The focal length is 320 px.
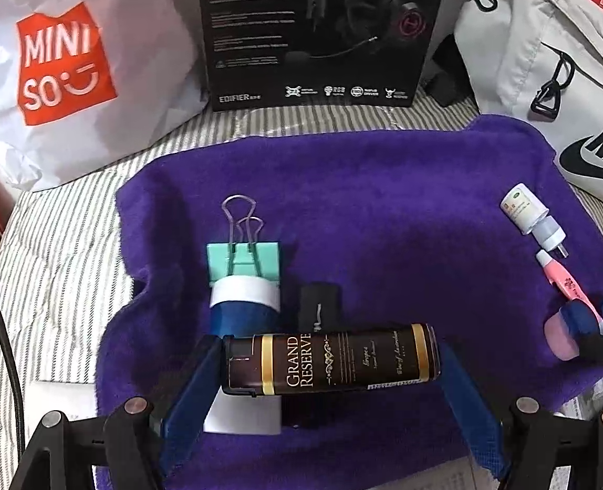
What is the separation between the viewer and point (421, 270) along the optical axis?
0.195 m

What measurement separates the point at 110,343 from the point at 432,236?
20.7cm

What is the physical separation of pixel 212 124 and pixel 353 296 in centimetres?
21.4

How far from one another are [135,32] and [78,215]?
0.155m

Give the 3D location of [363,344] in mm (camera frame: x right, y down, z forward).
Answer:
(21, 35, 107)

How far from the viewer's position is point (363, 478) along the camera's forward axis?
0.407ft

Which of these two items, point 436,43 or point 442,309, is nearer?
point 442,309

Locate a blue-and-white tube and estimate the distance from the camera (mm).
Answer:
[244,310], 146 mm

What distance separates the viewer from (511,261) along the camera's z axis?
0.652ft

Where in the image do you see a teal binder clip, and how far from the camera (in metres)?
[244,257], 0.181 metres

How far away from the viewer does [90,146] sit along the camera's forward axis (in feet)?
0.721

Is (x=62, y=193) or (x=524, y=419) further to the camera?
(x=62, y=193)

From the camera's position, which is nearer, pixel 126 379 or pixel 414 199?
pixel 126 379

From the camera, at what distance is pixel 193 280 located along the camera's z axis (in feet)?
0.602

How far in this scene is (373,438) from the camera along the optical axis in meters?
0.140

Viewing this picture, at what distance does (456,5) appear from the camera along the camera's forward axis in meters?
0.264

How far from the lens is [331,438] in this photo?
140 mm

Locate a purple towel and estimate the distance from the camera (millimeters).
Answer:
(388, 215), 220 millimeters

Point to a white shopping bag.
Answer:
(58, 47)

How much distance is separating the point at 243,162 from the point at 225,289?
0.100 metres

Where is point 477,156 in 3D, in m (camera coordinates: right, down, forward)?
(0.144, -0.075, 0.232)

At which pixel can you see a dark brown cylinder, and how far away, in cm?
(331, 360), 10.5 cm

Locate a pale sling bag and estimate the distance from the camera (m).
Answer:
(583, 100), 0.187 m
